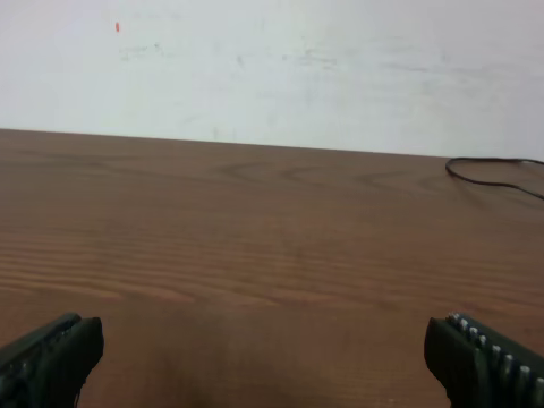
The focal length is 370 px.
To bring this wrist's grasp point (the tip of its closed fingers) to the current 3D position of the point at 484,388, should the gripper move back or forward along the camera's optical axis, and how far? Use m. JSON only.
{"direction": "back", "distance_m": 0.022}

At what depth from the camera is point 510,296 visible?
35.7 cm

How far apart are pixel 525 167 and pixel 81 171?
702 millimetres

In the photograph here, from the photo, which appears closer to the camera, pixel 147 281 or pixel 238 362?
pixel 238 362

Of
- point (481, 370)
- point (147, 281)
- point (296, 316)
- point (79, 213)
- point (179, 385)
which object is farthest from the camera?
point (79, 213)

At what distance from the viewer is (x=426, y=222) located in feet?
1.495

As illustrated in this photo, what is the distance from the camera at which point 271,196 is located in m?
0.479

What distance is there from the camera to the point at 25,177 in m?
0.471

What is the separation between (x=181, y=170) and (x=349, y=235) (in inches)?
9.91

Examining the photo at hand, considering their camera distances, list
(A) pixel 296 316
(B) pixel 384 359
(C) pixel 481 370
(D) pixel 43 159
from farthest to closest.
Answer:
(D) pixel 43 159 > (A) pixel 296 316 > (B) pixel 384 359 > (C) pixel 481 370

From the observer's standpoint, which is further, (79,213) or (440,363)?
(79,213)

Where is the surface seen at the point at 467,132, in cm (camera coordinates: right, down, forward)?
(32.6, -12.0, 61.7)

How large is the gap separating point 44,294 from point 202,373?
16.0 centimetres

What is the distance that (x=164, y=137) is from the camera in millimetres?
611

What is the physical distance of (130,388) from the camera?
25.0cm

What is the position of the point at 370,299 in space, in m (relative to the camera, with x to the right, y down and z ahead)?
(0.090, 0.088, 0.339)

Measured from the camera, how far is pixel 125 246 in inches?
14.68

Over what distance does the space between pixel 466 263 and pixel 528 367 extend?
366 millimetres

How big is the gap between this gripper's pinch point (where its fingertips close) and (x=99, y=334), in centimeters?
4.4

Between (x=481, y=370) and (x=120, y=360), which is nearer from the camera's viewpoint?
(x=481, y=370)

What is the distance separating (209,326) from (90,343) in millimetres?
221

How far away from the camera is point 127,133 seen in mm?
605

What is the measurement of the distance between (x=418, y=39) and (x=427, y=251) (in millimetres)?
325

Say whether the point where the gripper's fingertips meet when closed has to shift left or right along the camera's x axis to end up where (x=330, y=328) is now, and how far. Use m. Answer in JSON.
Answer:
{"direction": "right", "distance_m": 0.051}

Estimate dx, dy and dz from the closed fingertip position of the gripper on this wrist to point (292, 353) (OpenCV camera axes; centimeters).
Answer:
(1.8, 8.1, 18.9)

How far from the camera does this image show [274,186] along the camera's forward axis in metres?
0.503

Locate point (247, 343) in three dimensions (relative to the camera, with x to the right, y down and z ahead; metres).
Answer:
(-0.019, 0.110, 0.288)
